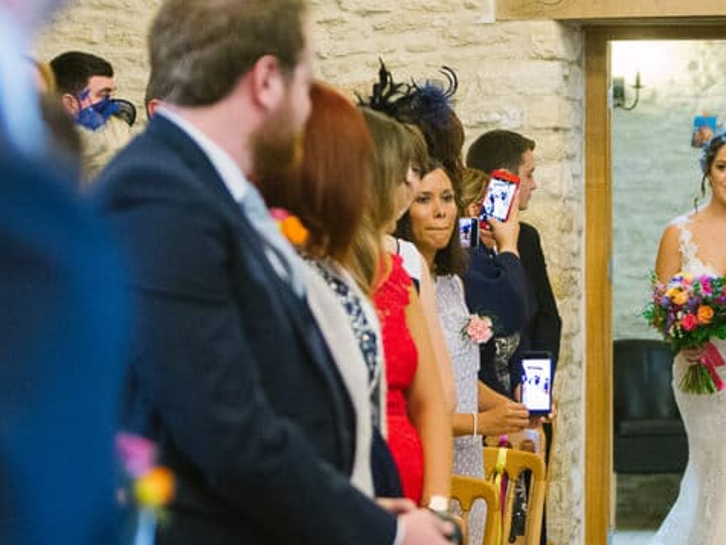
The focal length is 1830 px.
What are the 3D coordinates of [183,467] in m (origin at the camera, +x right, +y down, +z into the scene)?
(-0.24, 0.26, 2.43)

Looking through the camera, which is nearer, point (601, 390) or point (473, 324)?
point (473, 324)

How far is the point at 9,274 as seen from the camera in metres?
0.79

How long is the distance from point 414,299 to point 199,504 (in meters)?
1.59

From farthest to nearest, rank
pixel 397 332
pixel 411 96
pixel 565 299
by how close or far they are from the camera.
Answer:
pixel 565 299, pixel 411 96, pixel 397 332

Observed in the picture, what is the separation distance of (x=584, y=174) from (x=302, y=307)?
489 centimetres

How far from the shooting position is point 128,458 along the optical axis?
143 cm

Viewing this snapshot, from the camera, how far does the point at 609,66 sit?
7.27m

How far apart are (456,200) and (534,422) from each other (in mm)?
1170

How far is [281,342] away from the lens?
243cm

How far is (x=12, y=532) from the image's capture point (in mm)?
785

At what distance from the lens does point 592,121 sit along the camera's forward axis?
7.26 meters

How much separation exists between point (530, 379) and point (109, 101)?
172 cm

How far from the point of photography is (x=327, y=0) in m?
7.11

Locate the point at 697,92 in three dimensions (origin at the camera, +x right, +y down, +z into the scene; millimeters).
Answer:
(1869, -1006, 10152)

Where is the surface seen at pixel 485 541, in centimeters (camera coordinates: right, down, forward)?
(27, 58, 394)

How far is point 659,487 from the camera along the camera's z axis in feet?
33.3

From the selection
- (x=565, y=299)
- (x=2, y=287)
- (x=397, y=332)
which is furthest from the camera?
(x=565, y=299)

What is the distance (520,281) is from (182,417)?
11.0 ft

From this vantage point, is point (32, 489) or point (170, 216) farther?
point (170, 216)

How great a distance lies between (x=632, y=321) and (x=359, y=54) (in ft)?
13.1

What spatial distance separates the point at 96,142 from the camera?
382cm

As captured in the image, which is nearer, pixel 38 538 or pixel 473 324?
pixel 38 538
